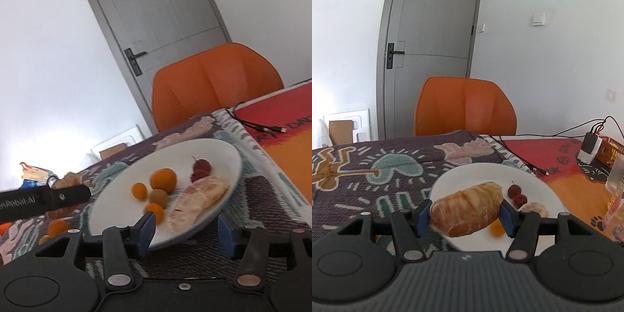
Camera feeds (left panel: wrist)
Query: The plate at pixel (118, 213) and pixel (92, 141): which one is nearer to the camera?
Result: the plate at pixel (118, 213)
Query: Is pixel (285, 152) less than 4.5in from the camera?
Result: no
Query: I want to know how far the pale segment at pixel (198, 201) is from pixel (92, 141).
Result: 174.5cm
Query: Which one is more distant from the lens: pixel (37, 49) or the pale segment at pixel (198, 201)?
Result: pixel (37, 49)
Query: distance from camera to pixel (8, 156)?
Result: 191.8cm
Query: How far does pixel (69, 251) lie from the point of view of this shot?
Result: 7.3cm
